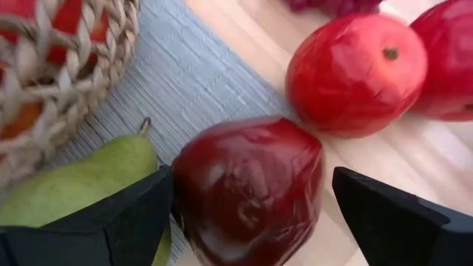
Question: OK, so which way does the green pear at 82,185 need to be slid to line up with the gripper, left or right in this view?
(A) left
(B) right
Answer: B

Question: To put the dark red fruit at 247,188 where the green pear at 82,185 is, should it go right or left in the photo?
(A) left
(B) right
Answer: A

